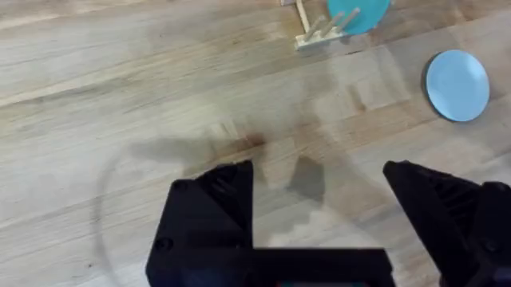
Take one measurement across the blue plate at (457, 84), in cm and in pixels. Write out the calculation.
True size ≈ 11.8 cm
Edge pixels: (440, 52), (473, 119)
Apparent size = √((473 - 440)² + (119 - 52)²) = 75 px
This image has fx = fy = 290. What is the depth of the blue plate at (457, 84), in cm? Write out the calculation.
Distance from the camera = focal length · true size / apparent size = 290 · 11.8 / 75 = 45.6 cm
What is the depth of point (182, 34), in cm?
39.1
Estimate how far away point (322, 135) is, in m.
0.416
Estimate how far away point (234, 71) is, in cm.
40.0
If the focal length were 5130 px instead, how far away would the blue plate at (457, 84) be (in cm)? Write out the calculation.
Distance from the camera = focal length · true size / apparent size = 5130 · 11.8 / 75 = 807.1 cm
